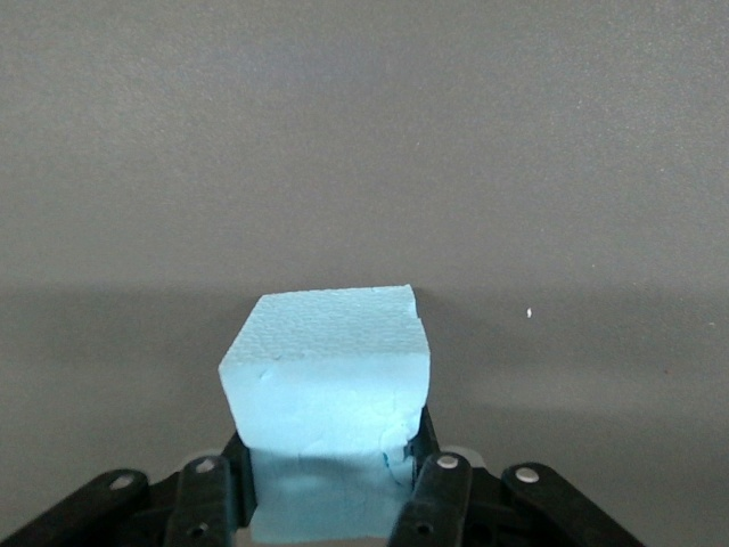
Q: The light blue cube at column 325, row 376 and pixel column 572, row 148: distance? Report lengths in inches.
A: approx. 5.0 in
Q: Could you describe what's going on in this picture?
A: A black gripper with two fingers is holding a light blue block with a textured top and a chipped edge. Behind it is a plain grey surface with soft shadows and a few tiny specks.
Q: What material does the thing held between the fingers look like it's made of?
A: It looks like it's made of foam.
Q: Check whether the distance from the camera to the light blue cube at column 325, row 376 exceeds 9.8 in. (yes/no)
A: no
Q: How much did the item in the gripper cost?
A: I can't tell from the photo.
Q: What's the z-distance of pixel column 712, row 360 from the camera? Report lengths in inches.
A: approx. 7.0 in
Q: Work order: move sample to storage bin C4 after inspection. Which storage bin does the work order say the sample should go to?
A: Bin C4.
